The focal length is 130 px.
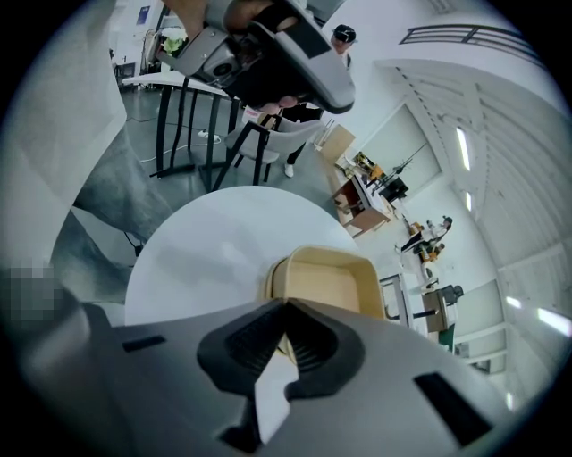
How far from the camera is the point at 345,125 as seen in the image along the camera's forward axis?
2.506m

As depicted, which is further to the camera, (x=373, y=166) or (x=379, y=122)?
(x=373, y=166)

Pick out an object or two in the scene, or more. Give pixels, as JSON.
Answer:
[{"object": "top container", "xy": [331, 280]}]

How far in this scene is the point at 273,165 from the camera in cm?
161.1

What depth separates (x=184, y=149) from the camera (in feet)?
3.474

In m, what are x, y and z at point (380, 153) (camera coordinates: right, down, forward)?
(2.599, -2.162, 3.037)

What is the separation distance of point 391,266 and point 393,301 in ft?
2.445

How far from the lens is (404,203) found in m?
4.301

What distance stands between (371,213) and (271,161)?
1168 mm

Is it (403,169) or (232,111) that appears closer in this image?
(232,111)

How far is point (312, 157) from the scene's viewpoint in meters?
2.370

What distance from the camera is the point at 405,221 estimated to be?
4.543m

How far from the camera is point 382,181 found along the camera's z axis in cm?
365.9

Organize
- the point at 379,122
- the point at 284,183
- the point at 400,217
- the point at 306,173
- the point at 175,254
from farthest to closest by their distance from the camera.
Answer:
the point at 400,217 > the point at 379,122 > the point at 306,173 > the point at 284,183 > the point at 175,254

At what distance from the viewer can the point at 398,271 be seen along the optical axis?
2382 mm

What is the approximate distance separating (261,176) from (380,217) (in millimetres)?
1416

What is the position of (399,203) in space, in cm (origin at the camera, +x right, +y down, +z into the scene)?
(425.6, -103.3, 423.7)

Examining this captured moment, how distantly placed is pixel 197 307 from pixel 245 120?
2656mm
